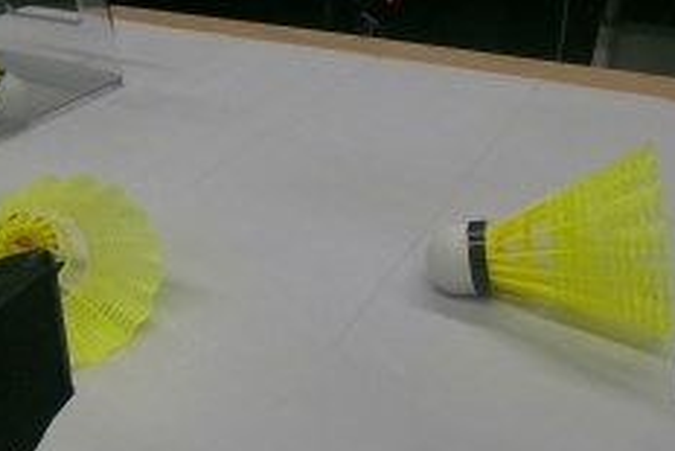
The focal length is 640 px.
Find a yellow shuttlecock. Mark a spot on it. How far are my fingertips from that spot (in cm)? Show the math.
Where the fingertips would meet: at (371, 289), depth ≈ 11.2 cm
Yellow shuttlecock: at (71, 216), depth ≈ 21.6 cm
Ahead = object depth - fingertip depth = 21.6 - 11.2 = 10.4 cm
Right of the fingertips ≈ -9.5 cm
Down from the fingertips ≈ -1.9 cm
Straight-line distance = sqrt(ahead^2 + right^2 + down^2) = sqrt(10.4^2 + (-9.5)^2 + (-1.9)^2) = 14.2 cm
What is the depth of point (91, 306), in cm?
22.4
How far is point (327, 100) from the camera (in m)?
0.400
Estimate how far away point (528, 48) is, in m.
1.568
